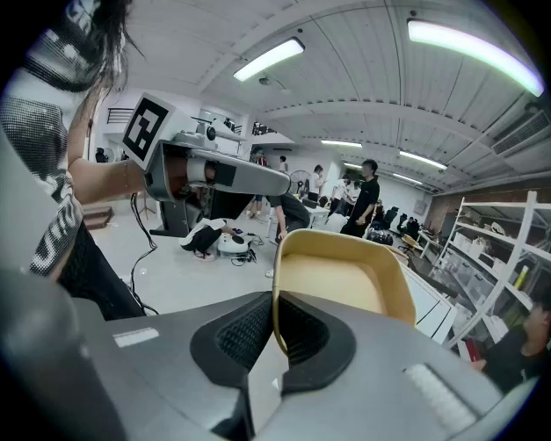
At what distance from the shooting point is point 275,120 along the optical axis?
3805 mm

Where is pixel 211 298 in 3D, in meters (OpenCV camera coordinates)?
(-0.600, 0.724, 1.062)

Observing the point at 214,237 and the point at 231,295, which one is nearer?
the point at 231,295

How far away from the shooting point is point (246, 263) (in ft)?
5.447

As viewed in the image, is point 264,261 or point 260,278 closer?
point 260,278

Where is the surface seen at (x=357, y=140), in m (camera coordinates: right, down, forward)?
(2.678, -2.631, 3.581)

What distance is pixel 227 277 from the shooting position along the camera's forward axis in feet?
4.463

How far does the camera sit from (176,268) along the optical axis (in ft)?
4.081

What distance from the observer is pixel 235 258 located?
168.9 cm

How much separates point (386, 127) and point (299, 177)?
2.688 m

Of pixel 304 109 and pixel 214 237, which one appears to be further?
pixel 304 109

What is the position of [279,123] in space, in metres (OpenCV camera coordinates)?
(0.142, -3.297, 3.925)

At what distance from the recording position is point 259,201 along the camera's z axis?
3.293 meters

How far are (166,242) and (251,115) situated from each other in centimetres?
377.1

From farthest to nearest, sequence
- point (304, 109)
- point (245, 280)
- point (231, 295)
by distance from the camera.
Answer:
point (304, 109), point (245, 280), point (231, 295)

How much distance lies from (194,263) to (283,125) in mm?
4754

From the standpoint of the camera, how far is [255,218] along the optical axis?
10.754 feet

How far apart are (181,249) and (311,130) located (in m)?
4.884

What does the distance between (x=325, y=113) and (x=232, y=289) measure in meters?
3.955

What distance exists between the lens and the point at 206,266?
4.645 ft

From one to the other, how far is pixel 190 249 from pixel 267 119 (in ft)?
13.940

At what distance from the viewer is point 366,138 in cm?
316.0

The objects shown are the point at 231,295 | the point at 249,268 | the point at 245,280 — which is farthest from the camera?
the point at 249,268
